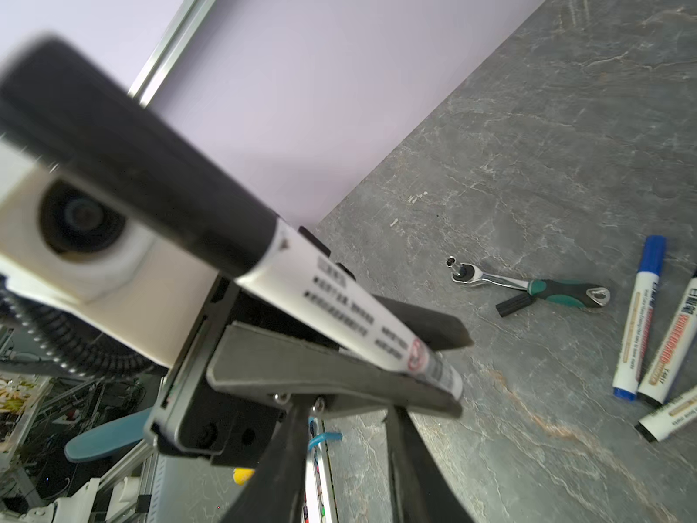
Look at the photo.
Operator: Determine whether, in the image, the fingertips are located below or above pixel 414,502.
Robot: Above
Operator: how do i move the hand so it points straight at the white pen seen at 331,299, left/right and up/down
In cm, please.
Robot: Left 0 centimeters / up 5 centimeters
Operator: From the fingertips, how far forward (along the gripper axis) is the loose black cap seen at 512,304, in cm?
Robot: 20 centimeters
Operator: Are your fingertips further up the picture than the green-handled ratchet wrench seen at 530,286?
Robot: No
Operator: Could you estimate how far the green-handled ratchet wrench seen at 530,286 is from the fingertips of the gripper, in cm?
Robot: 29 centimeters
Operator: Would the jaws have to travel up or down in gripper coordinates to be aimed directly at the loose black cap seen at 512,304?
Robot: Down
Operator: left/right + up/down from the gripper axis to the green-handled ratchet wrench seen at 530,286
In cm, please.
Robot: Right 20 centimeters / down 8 centimeters
